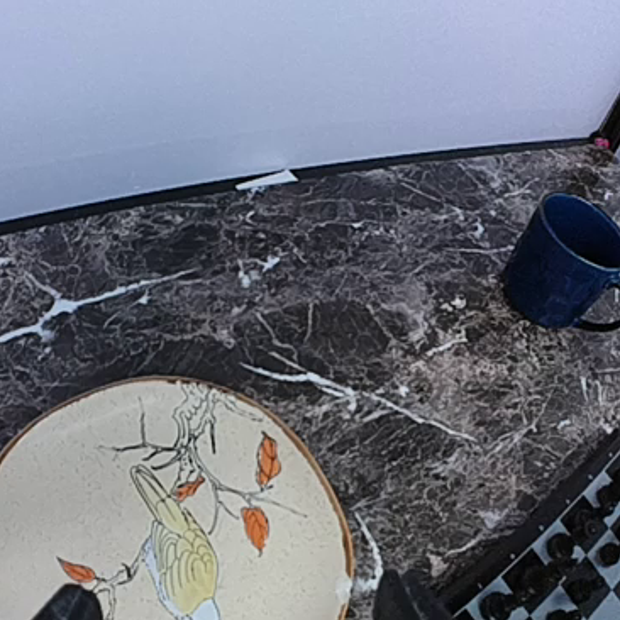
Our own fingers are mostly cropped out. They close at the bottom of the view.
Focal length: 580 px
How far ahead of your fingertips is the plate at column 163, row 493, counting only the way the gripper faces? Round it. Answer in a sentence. I'd say 18 cm.
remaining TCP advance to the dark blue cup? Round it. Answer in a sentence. That'd be 31 cm.
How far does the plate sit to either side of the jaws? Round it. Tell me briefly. Around 4 cm to the left.
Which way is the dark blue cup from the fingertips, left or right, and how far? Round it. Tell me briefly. 26 cm to the right.
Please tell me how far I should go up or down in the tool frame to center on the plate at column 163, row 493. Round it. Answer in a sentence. The gripper should go 14 cm down.
